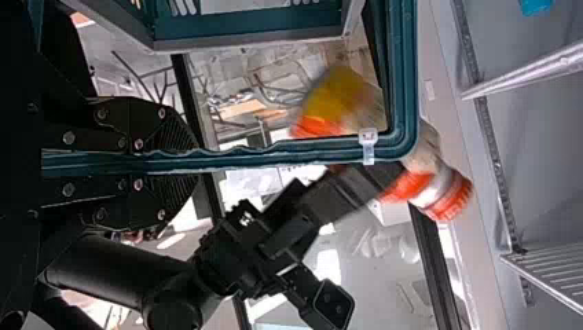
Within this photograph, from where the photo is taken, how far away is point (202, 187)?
1334 mm

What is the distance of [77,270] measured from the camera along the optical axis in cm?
31.0

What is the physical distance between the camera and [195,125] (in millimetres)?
1331

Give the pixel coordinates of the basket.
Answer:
(403, 76)

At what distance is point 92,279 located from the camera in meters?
0.306

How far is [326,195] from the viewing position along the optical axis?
228mm

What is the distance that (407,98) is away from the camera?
0.409 ft

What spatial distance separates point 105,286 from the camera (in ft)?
0.994
